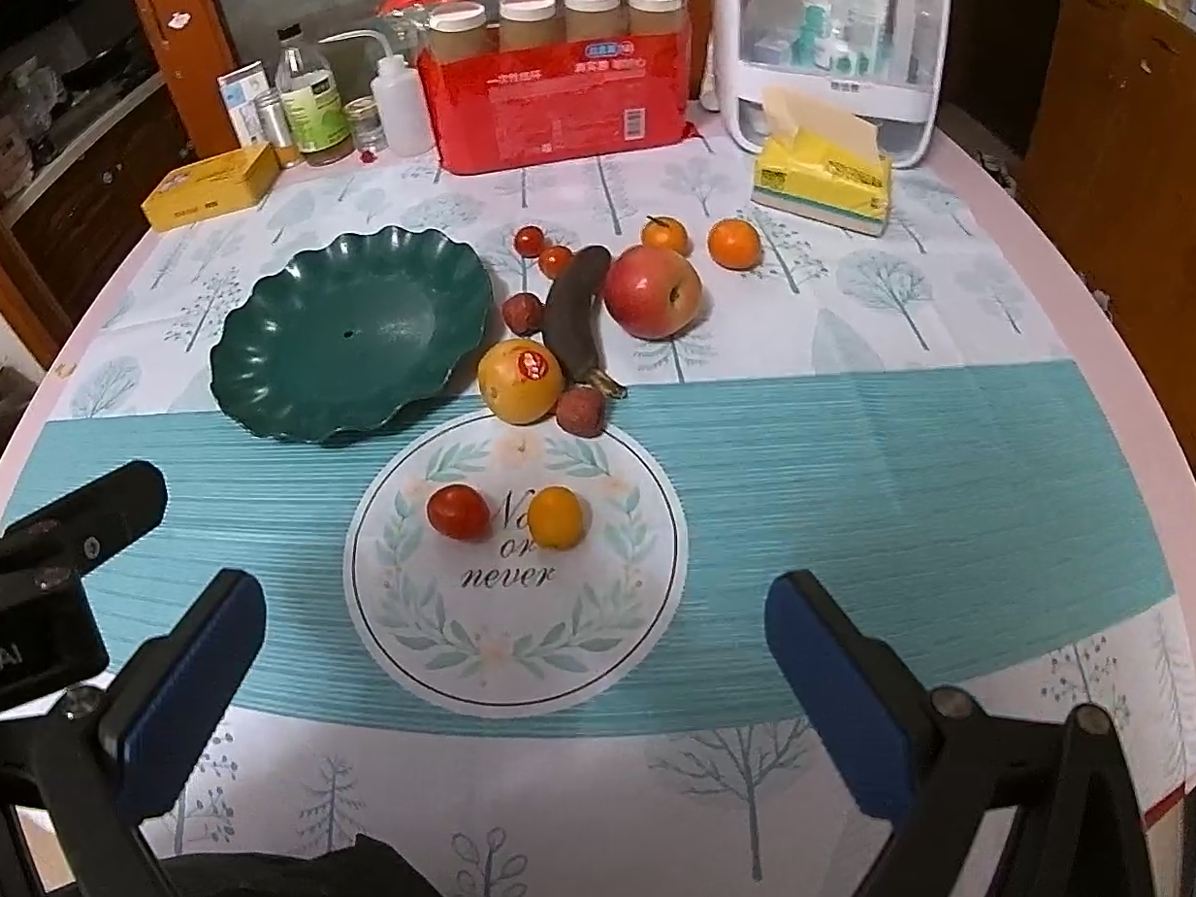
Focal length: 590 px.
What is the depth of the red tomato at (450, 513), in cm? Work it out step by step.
Real size ≈ 3.8 cm
Opposite edges: (426, 513), (491, 513)
Size in the image = 491 - 426 = 65 px
Depth = focal length × real size / size in the image = 590 × 3.8 / 65 = 34.5 cm
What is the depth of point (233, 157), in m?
0.688
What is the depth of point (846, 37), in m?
0.463
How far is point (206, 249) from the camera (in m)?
0.629
